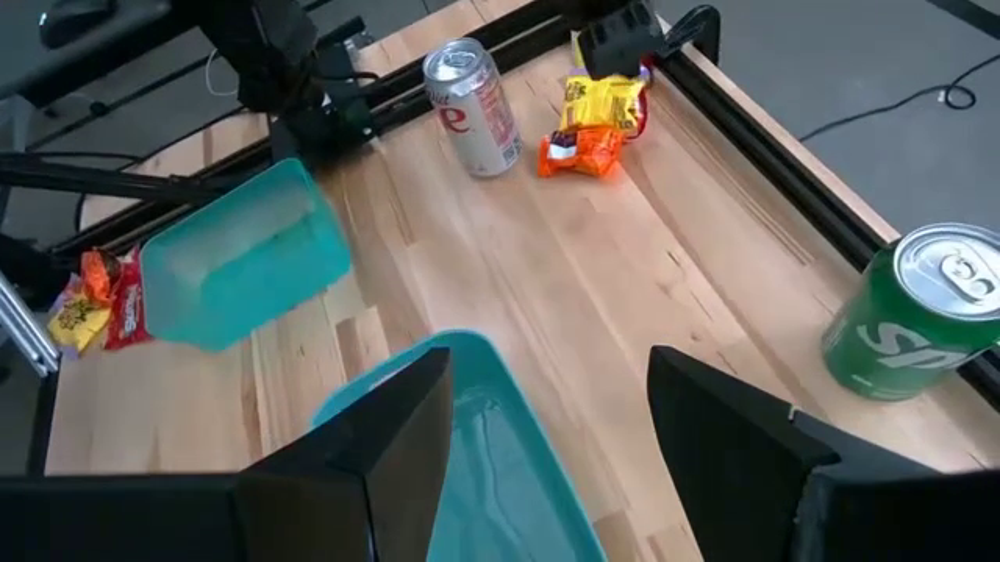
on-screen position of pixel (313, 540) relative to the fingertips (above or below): Below.
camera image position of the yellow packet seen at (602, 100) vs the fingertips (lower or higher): Higher.
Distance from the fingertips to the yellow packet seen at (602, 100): 433mm.
